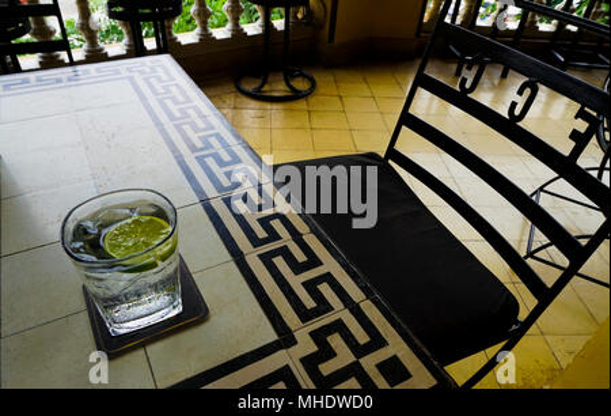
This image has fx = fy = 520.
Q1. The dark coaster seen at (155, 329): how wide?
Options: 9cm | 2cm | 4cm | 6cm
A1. 9cm

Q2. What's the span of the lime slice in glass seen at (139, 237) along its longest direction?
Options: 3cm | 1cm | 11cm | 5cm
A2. 5cm

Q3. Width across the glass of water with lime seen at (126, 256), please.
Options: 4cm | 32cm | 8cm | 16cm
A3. 8cm

